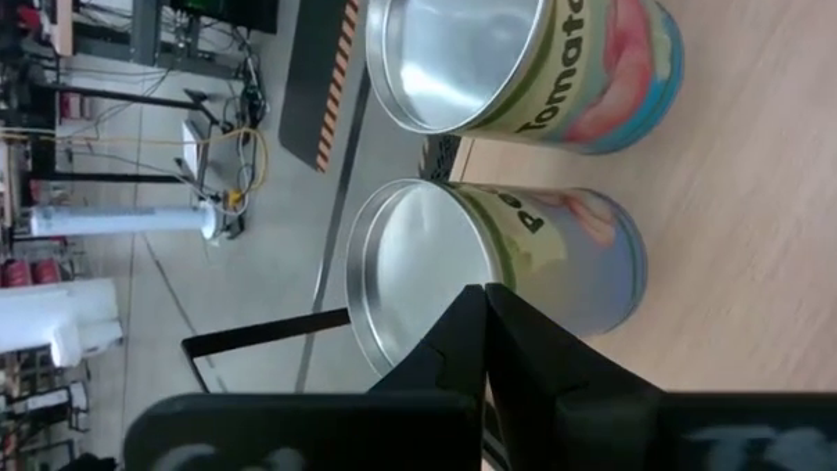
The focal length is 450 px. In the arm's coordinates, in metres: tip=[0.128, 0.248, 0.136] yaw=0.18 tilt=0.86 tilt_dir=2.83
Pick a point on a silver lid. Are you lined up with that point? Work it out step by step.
Silver lid: at (452, 20)
Going straight down, the gripper lands at: (640, 277)
Gap right in the image ≈ -0.015 m
Gap up in the image ≈ 0.078 m
Image right, in the arm's axes = (cos(yaw), sin(yaw)) = (cos(0.18), sin(0.18)) = (0.984, 0.179)
Image up, in the arm's axes = (-sin(yaw), cos(yaw)) = (-0.179, 0.984)
Move = gap right · image right + gap up · image up = -0.015 · (0.984, 0.179) + 0.078 · (-0.179, 0.984) = (-0.029, 0.074) m
New position = tip + move = (0.128, 0.248) + (-0.029, 0.074) = (0.099, 0.322) m
Distance to move = √((-0.029)² + 0.074²) = 0.079 m
Lined up (within 0.02 m)? 0.079 ≥ 0.02, so no
